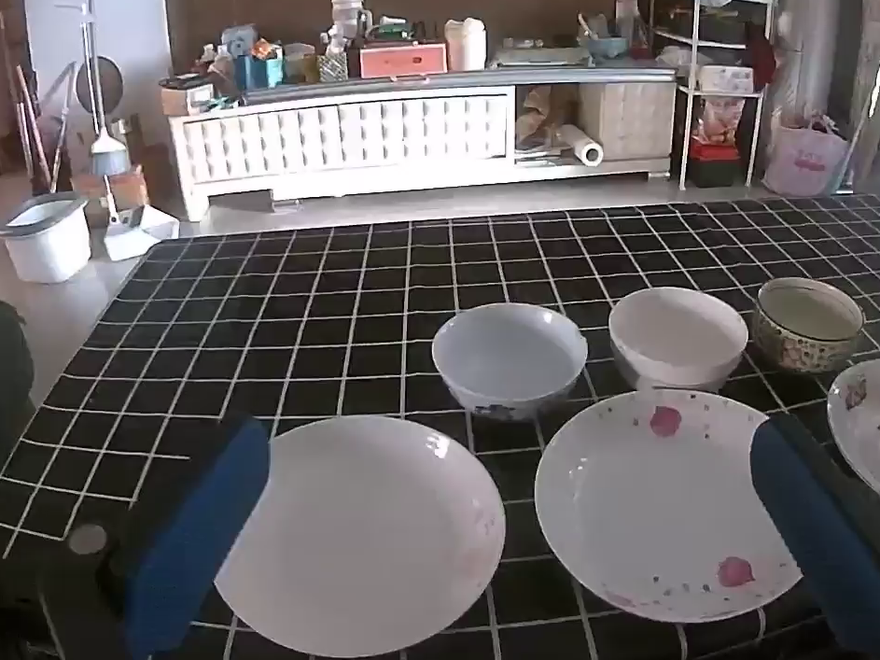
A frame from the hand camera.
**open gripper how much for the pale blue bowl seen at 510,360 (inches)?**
Just about 4.5 in.

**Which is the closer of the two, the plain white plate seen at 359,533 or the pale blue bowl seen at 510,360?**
The plain white plate is nearer the lens.

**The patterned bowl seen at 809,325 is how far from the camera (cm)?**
The patterned bowl seen at 809,325 sits about 46.5 cm away.

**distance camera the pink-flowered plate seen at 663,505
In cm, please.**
The depth is 34.2 cm.

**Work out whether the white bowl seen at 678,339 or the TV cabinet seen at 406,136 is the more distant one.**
The TV cabinet is the more distant one.

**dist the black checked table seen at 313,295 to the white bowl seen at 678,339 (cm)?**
It's about 37.6 cm.

